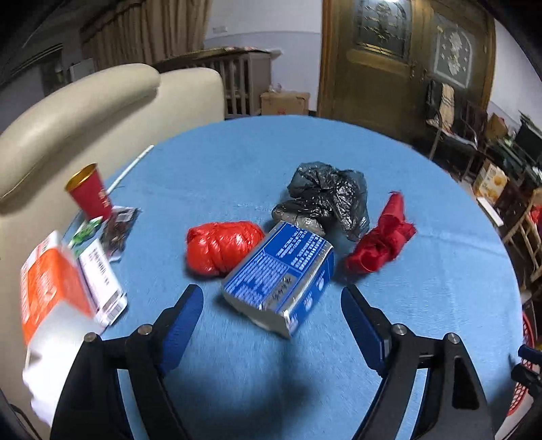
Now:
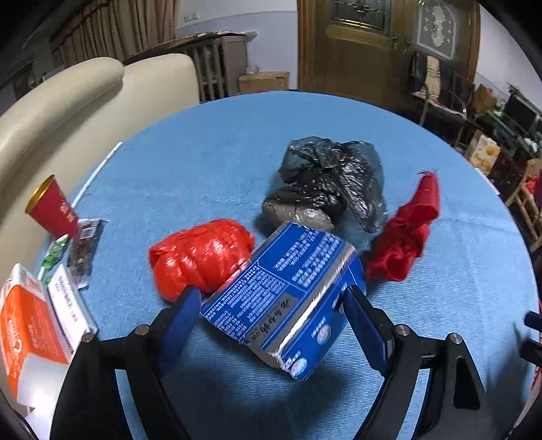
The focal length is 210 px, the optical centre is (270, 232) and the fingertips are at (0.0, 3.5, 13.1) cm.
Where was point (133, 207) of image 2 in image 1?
[165, 202]
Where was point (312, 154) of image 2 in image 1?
[314, 177]
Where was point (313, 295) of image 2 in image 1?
[306, 276]
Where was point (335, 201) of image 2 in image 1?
[327, 215]
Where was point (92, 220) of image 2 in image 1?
[128, 208]
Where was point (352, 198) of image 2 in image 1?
[341, 213]
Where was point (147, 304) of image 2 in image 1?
[177, 276]
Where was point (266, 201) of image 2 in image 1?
[275, 209]
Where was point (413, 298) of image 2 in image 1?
[387, 293]
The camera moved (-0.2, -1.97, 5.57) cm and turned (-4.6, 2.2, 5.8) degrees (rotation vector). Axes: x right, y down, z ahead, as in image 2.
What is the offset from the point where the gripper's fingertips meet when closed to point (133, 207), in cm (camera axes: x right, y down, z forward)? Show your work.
Match in image 1: (165, 202)
Lens distortion: too large to triangulate
Depth by eye ≈ 21.8 cm
Right of the camera ≈ -16.9 cm
Down from the camera ≈ -3.1 cm
From the fingertips = (right, down, depth) − fingertips = (-16.9, -3.1, 21.8) − (0.0, 3.5, 13.1) = (-16.9, -6.6, 8.7) cm
Would the fingertips close on that exact spot? no
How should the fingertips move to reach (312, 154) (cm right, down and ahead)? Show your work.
Match in image 1: (314, 177)
Lens distortion: small
With the camera's turn undone = (314, 177) rotated by (4.6, -2.2, -5.8) degrees = (300, 155)
Shift in x = 300 − 312 = -12 px
Pixels from centre = 300 − 270 = 30 px
Depth = (focal length × move right − pixels from centre × move ahead) ÷ shift = (210 × (-0.2) − 30 × 5.57) ÷ (-12) = (-42 − 167.1) ÷ (-12) = -209.1 ÷ (-12) = 17.4 cm
Right of the camera ≈ 3.7 cm
Down from the camera ≈ -6.9 cm
From the fingertips = (right, down, depth) − fingertips = (3.7, -6.9, 17.4) − (0.0, 3.5, 13.1) = (3.7, -10.4, 4.3) cm
Would the fingertips close on that exact spot? no
